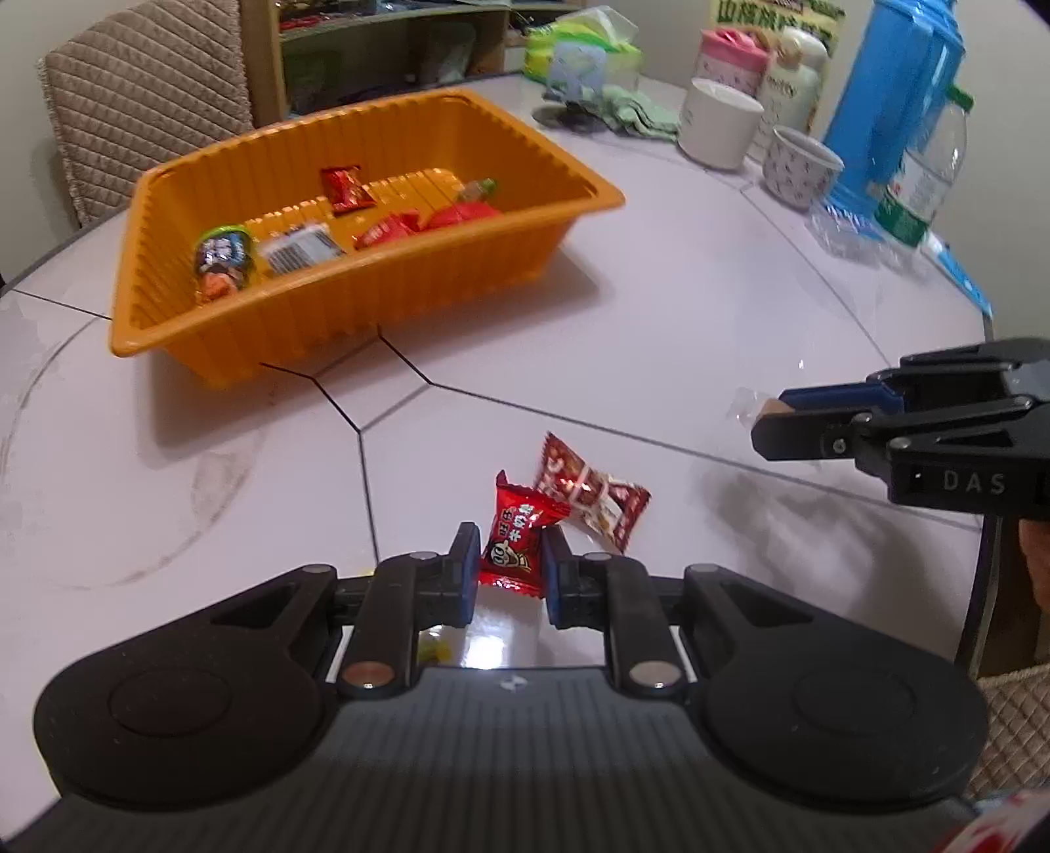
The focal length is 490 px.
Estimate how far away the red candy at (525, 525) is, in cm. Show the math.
True span ~ 3.3 cm
Opposite edges: (510, 589), (534, 490)
Span in pixels = sqrt((534 - 510)**2 + (589 - 490)**2) = 102 px
Distance = focal length * true span / span in pixels = 490 * 3.3 / 102 = 15.9 cm
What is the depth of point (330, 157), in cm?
32.1
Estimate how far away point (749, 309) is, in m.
0.315
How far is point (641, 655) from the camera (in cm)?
6.4
